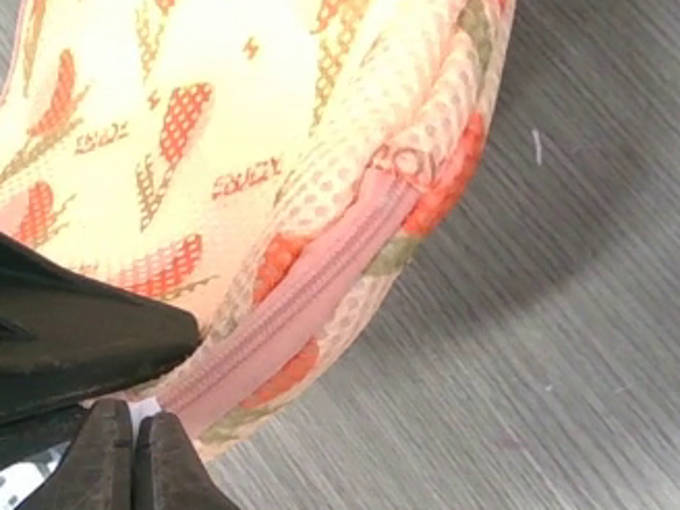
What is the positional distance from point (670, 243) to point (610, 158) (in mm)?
27

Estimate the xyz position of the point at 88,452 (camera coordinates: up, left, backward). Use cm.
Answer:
(-2.6, 3.3, -11.2)

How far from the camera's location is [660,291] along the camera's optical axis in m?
0.263

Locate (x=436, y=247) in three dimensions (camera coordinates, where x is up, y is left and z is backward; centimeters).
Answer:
(0.2, -2.8, -29.1)

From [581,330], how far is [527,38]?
8.4 cm

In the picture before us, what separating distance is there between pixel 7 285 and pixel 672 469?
194 millimetres

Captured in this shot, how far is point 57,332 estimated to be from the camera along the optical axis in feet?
0.510

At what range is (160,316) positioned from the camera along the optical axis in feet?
0.557

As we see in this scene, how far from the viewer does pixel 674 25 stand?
252 mm

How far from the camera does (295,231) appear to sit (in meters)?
0.150

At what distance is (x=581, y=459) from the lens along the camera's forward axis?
279mm

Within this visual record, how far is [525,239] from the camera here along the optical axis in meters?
0.278

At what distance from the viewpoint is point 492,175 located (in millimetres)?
279

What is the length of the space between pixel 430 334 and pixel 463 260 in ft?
0.088

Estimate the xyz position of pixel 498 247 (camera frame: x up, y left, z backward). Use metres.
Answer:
(0.002, -0.045, -0.281)

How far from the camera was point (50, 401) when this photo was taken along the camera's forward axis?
5.89 inches
